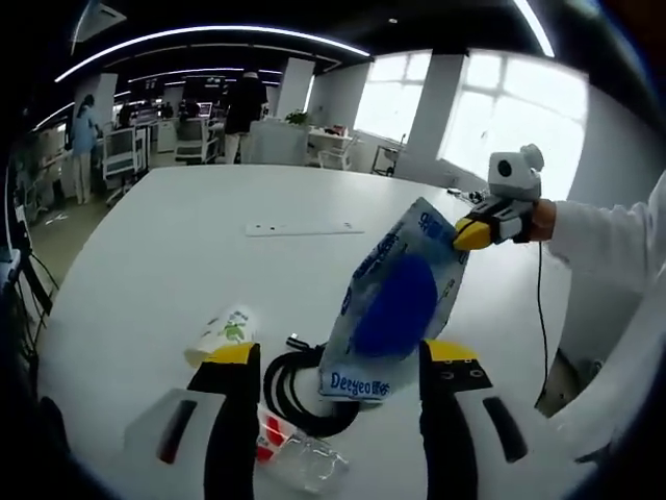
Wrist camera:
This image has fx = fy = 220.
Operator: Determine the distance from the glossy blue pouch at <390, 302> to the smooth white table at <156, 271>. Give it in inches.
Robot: 14.8 in
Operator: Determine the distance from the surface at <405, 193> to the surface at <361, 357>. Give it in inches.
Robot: 37.4 in
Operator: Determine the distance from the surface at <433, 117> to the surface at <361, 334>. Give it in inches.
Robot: 125.5 in
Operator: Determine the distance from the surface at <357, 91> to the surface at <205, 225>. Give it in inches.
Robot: 193.5 in
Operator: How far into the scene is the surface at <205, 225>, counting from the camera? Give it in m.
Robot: 0.427 m
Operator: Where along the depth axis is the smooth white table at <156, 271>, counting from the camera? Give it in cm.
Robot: 28.1 cm
